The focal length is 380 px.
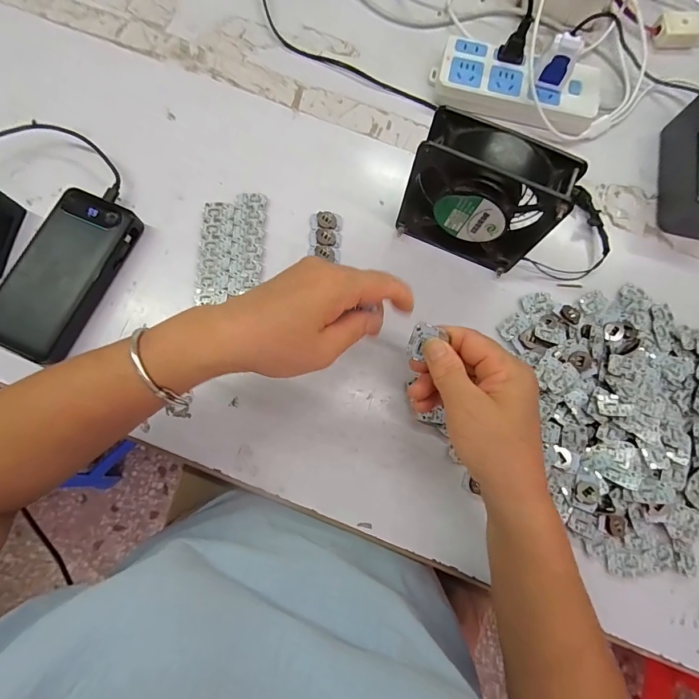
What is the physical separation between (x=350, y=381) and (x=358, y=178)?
0.215m

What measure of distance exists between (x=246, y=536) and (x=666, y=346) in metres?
0.417

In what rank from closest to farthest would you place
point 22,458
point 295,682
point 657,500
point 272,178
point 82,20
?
point 295,682 < point 22,458 < point 657,500 < point 272,178 < point 82,20

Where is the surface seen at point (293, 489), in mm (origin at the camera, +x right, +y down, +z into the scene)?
(-48, 122, 334)

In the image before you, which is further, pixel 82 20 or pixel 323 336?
pixel 82 20

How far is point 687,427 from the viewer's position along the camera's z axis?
1.118ft

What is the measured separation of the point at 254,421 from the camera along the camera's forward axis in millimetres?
346

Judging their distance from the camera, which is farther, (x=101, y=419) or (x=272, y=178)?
(x=272, y=178)

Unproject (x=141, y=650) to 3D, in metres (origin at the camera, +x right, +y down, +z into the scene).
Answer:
(-0.099, 0.144, 0.184)

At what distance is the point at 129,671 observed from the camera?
6.94 inches

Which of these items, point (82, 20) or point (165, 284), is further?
point (82, 20)

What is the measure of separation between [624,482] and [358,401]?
0.231 meters

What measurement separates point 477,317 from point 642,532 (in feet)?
0.752

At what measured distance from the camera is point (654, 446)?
328mm

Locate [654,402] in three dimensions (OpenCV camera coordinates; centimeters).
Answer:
(26.4, 4.6, 33.2)

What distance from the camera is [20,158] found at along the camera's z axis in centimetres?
40.0

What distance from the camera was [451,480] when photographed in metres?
0.343

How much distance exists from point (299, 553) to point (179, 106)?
459 mm

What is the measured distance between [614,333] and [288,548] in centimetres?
34.8

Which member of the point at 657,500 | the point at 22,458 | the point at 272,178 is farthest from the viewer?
the point at 272,178

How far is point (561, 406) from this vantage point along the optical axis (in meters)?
0.343

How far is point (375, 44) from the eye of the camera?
1.448ft

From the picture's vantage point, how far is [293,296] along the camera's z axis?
23.0 centimetres
